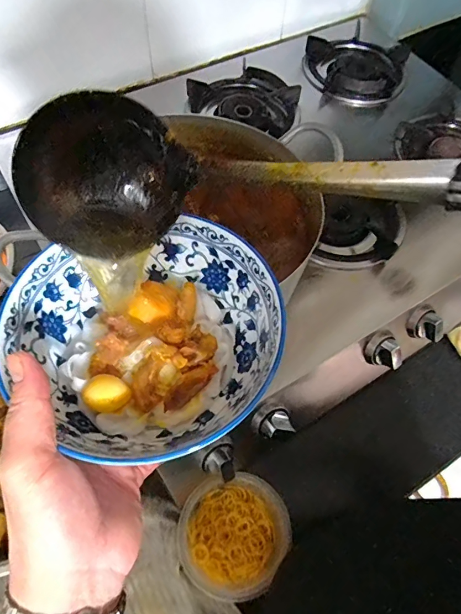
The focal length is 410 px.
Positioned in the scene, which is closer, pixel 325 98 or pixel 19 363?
pixel 19 363

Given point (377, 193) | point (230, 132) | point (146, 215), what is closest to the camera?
point (377, 193)

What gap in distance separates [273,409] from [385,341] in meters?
0.186

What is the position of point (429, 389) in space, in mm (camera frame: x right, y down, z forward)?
(319, 132, 656)

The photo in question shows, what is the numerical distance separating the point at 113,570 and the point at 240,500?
35.7 cm

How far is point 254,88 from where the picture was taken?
30.76 inches

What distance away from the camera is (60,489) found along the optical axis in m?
0.191

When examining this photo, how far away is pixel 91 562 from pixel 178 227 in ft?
0.692

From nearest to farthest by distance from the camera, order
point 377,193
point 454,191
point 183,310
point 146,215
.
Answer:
point 454,191 < point 377,193 < point 146,215 < point 183,310

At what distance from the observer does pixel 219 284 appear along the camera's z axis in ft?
1.015

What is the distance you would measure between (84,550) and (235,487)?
14.79 inches

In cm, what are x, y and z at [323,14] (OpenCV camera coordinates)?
(21.6, -68.1, 97.1)

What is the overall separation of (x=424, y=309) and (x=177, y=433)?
46.3 centimetres

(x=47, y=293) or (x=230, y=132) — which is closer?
(x=47, y=293)

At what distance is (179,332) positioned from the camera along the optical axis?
27.1 centimetres

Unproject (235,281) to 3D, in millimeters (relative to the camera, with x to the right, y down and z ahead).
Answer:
(3, -19, 299)

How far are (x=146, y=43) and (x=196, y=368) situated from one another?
69.6cm

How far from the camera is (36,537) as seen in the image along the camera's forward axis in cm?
18.3

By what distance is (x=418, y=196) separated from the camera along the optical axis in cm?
18.8

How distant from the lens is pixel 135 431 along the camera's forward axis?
25.8 cm

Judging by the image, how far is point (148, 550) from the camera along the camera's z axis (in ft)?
1.702

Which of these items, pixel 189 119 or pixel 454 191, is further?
pixel 189 119

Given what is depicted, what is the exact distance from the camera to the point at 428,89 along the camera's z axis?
82.0 cm
